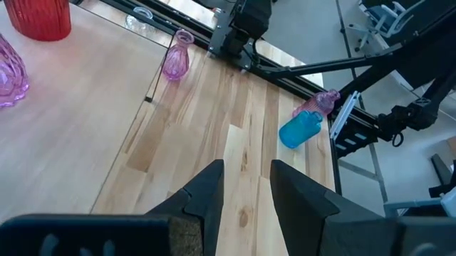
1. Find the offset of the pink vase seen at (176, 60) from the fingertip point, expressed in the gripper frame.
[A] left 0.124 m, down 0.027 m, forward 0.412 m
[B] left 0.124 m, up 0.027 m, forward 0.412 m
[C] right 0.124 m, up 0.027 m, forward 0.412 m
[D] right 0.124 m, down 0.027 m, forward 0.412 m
B
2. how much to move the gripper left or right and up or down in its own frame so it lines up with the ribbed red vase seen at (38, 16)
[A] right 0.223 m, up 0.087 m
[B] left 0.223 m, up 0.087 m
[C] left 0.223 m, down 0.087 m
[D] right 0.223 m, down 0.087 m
B
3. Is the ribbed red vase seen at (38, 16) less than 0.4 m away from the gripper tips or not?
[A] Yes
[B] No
A
